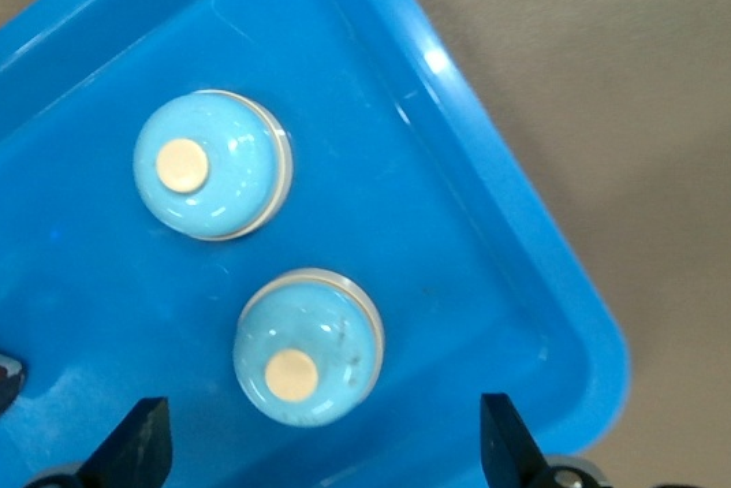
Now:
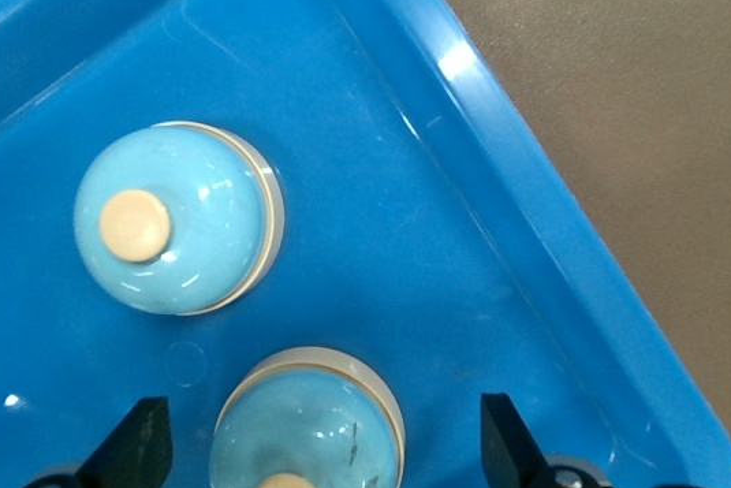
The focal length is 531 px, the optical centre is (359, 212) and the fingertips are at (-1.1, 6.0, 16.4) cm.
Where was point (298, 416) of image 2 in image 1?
[301, 312]
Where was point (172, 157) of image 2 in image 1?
[209, 117]
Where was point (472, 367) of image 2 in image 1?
[437, 286]
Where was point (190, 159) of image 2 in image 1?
[222, 118]
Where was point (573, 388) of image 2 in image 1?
[514, 303]
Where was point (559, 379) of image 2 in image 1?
[505, 298]
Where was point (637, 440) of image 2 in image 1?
[558, 342]
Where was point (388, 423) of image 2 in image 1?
[369, 323]
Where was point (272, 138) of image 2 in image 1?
[285, 105]
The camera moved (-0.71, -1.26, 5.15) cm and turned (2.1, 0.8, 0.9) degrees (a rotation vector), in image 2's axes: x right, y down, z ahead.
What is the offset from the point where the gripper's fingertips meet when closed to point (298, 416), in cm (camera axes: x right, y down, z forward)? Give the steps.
Same point in image 1: (301, 312)
Lens distortion: small
Without the rotation = (301, 312) rotated by (-2.1, -0.8, -0.9) degrees = (295, 333)
Disparity in y = 333 - 416 = -83 px
Pixels from centre = 333 - 212 = 121 px
Depth = (focal length * move down - pixels from centre * move ahead) / disparity = (531 * (-1.26) - 121 * 5.15) / (-83) = (-669.06 - 623.15) / (-83) = -1292.21 / (-83) = 15.6 cm
Right of the camera = (x - centre x) * depth / focal length = (298 - 359) * 15.6 / 531 = -1.8 cm
Down from the camera = (y - centre y) * depth / focal length = (416 - 212) * 15.6 / 531 = 6.0 cm
From the fingertips = (right, down, depth) - fingertips = (-1.8, 6.0, 15.6) - (-1.1, 6.0, 16.4) = (-0.7, 0.0, -0.8) cm
Would closing now pinch that exact spot? yes
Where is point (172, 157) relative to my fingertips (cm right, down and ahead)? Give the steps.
Same point in image 1: (209, 117)
Lens distortion: small
Without the rotation = (209, 117) rotated by (-2.1, -0.8, -0.9) degrees = (201, 139)
Disparity in x = 201 - 172 = 29 px
Pixels from centre = 201 - 359 = -158 px
Depth = (focal length * move right - pixels from centre * move ahead) / disparity = (531 * (-0.71) - (-158) * 5.15) / 29 = (-377.01 - (-813.7)) / 29 = 436.69 / 29 = 15.1 cm
Right of the camera = (x - centre x) * depth / focal length = (172 - 359) * 15.1 / 531 = -5.3 cm
Down from the camera = (y - centre y) * depth / focal length = (157 - 212) * 15.1 / 531 = -1.6 cm
From the fingertips = (right, down, depth) - fingertips = (-5.3, -1.6, 15.1) - (-1.1, 6.0, 16.4) = (-4.2, -7.6, -1.3) cm
Would closing now pinch that exact spot? no
